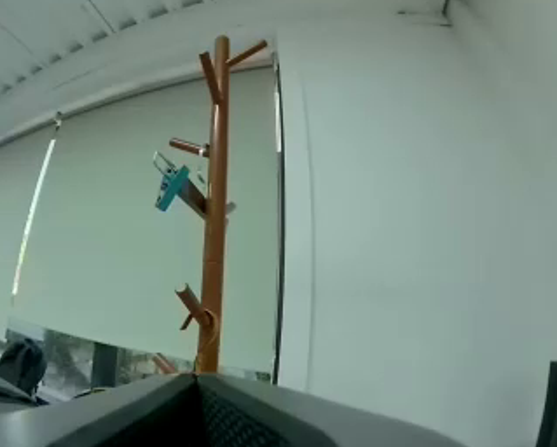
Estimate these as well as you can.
spatial distance the point at [344, 374] to the point at [53, 152] (cm): 230.3
spatial distance the point at [13, 166] to the point at [159, 325] (cm): 207.3
spatial distance the point at [311, 313] to the point at [276, 322] (cm): 25.3
